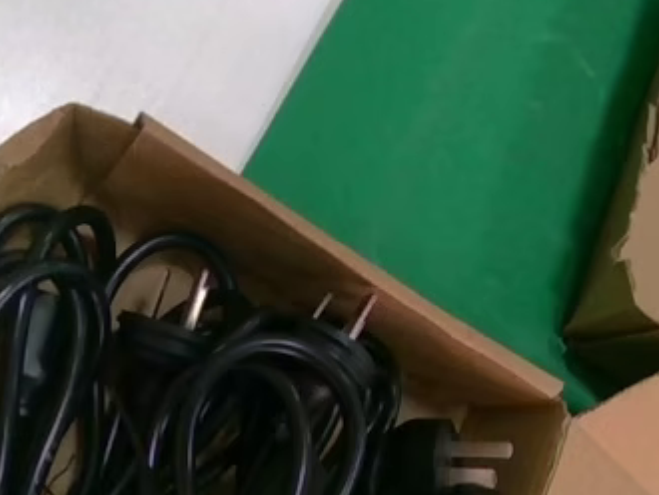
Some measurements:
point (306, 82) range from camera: 33.6 cm
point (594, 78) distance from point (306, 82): 16.2 cm
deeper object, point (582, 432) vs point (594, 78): point (594, 78)
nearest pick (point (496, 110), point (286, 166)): point (286, 166)
